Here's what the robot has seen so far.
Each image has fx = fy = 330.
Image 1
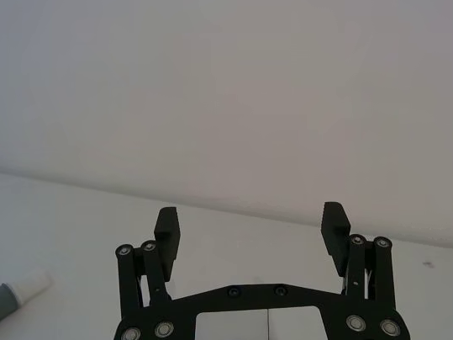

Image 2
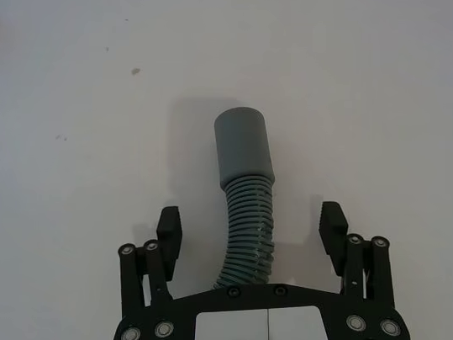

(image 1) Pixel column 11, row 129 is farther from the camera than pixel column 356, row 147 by 11 cm.
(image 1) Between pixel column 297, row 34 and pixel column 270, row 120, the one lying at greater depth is pixel column 270, row 120.
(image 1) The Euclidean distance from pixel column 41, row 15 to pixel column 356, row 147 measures 43 cm.
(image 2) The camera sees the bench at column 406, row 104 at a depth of 21 cm.
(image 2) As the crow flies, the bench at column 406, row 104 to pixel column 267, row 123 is 9 cm.
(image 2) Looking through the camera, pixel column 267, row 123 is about 20 cm away.
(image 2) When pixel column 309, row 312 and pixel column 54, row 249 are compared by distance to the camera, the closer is pixel column 309, row 312.
